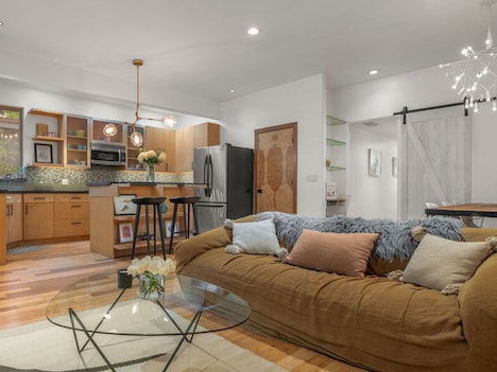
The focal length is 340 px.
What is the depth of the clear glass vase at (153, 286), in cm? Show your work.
Edge pixels: (138, 288), (165, 288)
Physical size ≈ 14.1 cm
Size in the image = 165 − 138 = 27 px
Depth = focal length × physical size ÷ size in the image = 340 × 14.1 ÷ 27 = 177.6 cm
